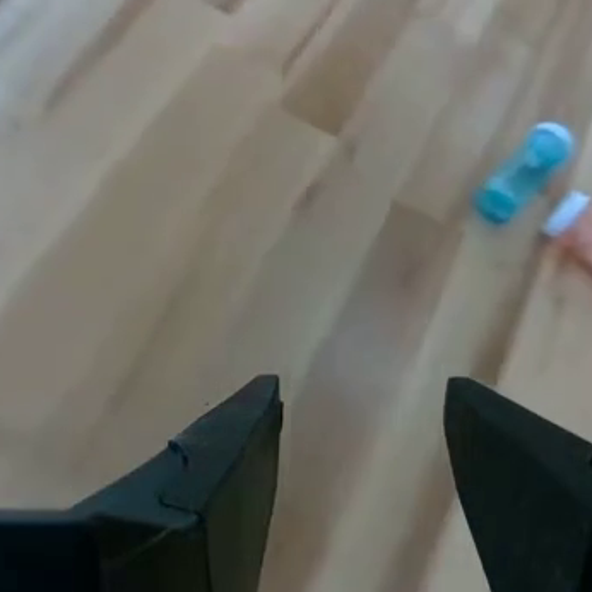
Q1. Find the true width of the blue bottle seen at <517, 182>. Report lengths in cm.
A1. For the blue bottle seen at <517, 182>, the width is 2.5 cm.

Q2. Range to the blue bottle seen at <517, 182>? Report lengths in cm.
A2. As far as I can tell, the blue bottle seen at <517, 182> is 30.1 cm from the camera.

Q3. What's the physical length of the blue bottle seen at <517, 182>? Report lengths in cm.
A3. The maximum extent of the blue bottle seen at <517, 182> is roughly 6.7 cm.

